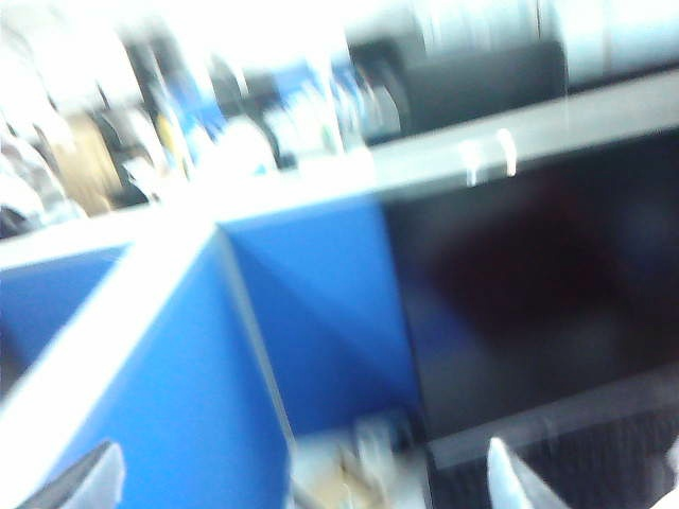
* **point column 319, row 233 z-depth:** 0.73 m
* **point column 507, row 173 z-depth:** 0.50 m
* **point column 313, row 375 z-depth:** 0.84 m
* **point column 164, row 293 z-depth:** 0.52 m
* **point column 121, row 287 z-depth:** 0.55 m
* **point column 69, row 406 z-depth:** 0.35 m
